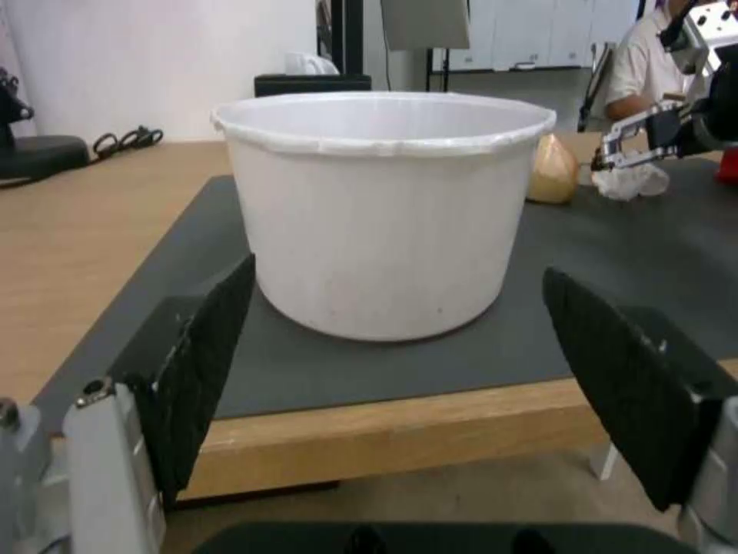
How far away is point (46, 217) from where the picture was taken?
1.349 ft

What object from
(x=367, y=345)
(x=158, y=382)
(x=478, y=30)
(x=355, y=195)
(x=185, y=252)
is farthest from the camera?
(x=478, y=30)

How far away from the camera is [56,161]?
0.543 metres

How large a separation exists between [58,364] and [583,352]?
0.277 metres

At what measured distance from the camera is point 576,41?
2774 millimetres

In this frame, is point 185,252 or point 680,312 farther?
point 185,252

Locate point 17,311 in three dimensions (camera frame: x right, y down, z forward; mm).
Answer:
(-255, 19, 269)

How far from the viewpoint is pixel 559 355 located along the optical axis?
0.223 metres

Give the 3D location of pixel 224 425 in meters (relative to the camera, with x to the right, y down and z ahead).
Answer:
(-0.072, 0.056, 0.188)

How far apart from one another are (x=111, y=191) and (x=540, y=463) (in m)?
1.255

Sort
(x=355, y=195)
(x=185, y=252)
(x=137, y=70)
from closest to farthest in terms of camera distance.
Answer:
(x=355, y=195), (x=185, y=252), (x=137, y=70)

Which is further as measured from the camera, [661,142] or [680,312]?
[661,142]

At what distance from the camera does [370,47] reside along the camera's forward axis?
8.734 feet

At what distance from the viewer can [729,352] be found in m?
0.218

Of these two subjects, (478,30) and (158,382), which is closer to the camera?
(158,382)

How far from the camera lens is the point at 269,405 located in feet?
0.645

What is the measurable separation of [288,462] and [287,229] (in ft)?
0.304

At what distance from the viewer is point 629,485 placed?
3.720 feet

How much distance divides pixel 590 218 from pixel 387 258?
0.944 ft

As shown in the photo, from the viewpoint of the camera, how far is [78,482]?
64 mm

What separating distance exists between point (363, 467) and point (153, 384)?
135 millimetres

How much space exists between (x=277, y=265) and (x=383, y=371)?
81mm

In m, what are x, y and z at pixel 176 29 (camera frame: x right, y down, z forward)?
(-0.351, -0.340, 0.680)
